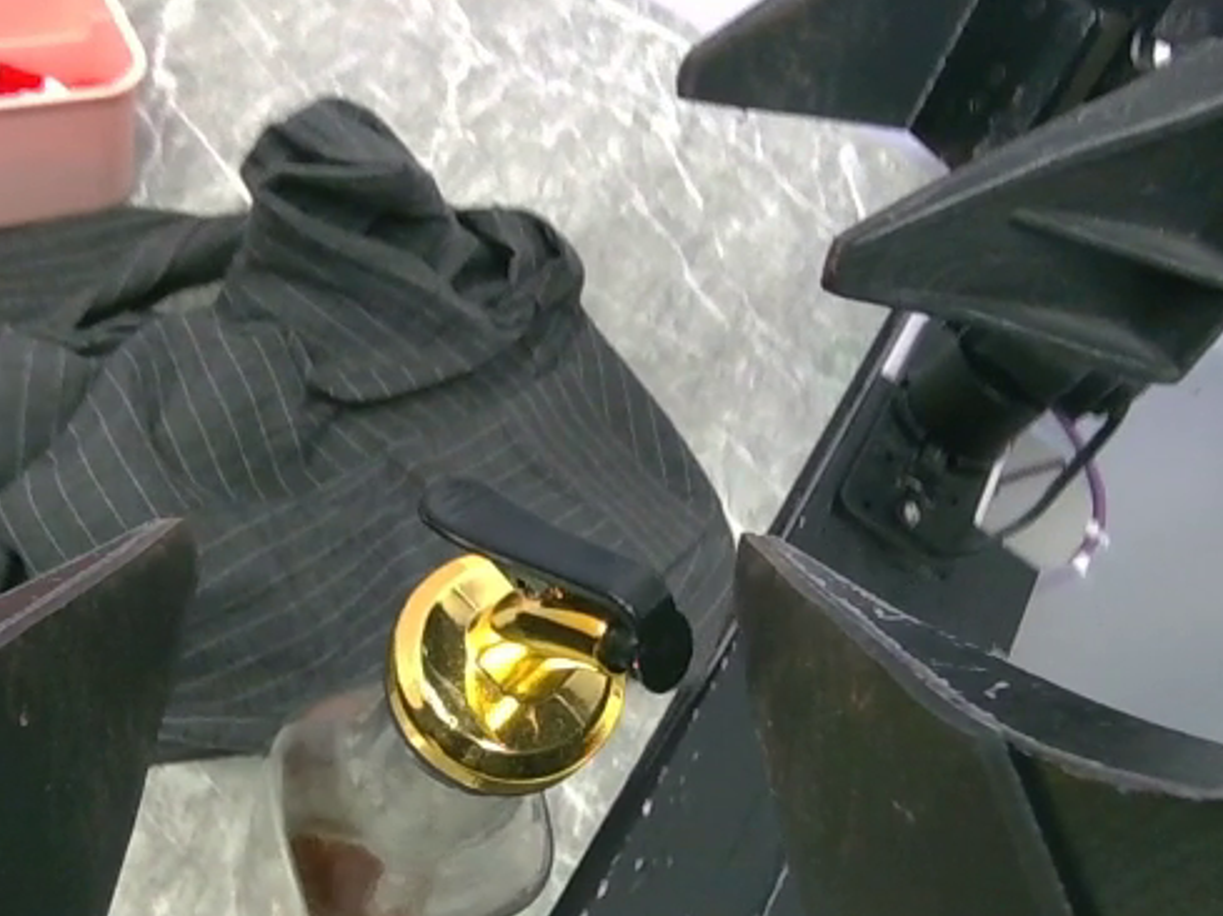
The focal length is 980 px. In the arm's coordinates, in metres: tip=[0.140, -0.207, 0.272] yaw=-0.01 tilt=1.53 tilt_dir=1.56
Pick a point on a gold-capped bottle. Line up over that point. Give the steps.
Gold-capped bottle: at (418, 742)
Going straight down, the gripper lands at: (301, 906)
Offset right in the image ≈ -0.004 m
Offset up in the image ≈ -0.028 m (as if seen from straight overhead; perspective puts the point's pixel above the landing spot)
Image right, in the arm's axes = (cos(yaw), sin(yaw)) = (cos(-0.01), sin(-0.01)) = (1.000, -0.010)
Image up, in the arm's axes = (-sin(yaw), cos(yaw)) = (0.010, 1.000)
Move = offset right · image right + offset up · image up = -0.004 · (1.000, -0.010) + (-0.028) · (0.010, 1.000) = (-0.004, -0.028) m
Goal = tip + move = (0.140, -0.207) + (-0.004, -0.028) = (0.136, -0.235) m
Distance to move = √((-0.004)² + (-0.028)²) = 0.028 m
Already lined up (within 0.02 m)? 0.028 ≥ 0.02, so no
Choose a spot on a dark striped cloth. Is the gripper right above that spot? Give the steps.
Dark striped cloth: at (391, 339)
Going straight down, the gripper lands at: (301, 906)
Offset right in the image ≈ 0.003 m
Offset up in the image ≈ 0.220 m
Image right, in the arm's axes = (cos(yaw), sin(yaw)) = (cos(-0.01), sin(-0.01)) = (1.000, -0.010)
Image up, in the arm's axes = (-sin(yaw), cos(yaw)) = (0.010, 1.000)
Move = offset right · image right + offset up · image up = 0.003 · (1.000, -0.010) + 0.220 · (0.010, 1.000) = (0.005, 0.220) m
Goal = tip + move = (0.140, -0.207) + (0.005, 0.220) = (0.145, 0.013) m
Distance to move = √(0.005² + 0.220²) = 0.220 m
Lined up (within 0.02 m)? 0.220 ≥ 0.02, so no
